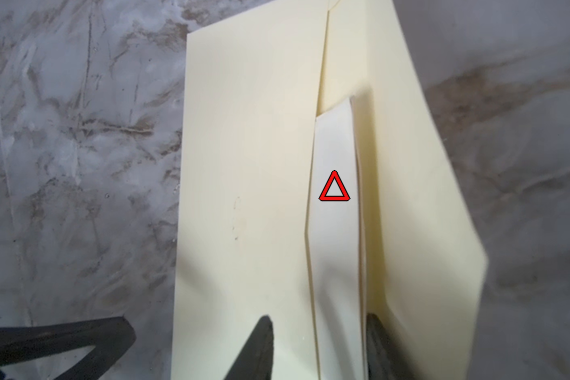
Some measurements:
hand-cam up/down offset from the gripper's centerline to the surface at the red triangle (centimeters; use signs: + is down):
-3.1
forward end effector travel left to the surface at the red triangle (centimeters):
3.9
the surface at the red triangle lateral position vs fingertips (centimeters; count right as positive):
0.9
